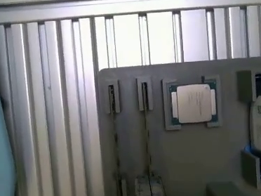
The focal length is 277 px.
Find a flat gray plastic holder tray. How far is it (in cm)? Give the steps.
Position in the image: (197, 159)
Opposite edges: (101, 141), (248, 136)
Size in the image = √((248 − 101)² + (141 − 136)²) = 147 px
Physical size ≈ 17.4 cm
Depth = focal length × physical size ÷ size in the image = 277 × 17.4 ÷ 147 = 32.8 cm
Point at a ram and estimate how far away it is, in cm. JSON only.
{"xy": [147, 137], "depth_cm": 32.1}
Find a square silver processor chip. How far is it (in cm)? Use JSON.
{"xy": [194, 103], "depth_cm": 30.8}
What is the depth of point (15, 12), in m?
0.324
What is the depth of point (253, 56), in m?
0.328
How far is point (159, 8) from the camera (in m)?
0.324
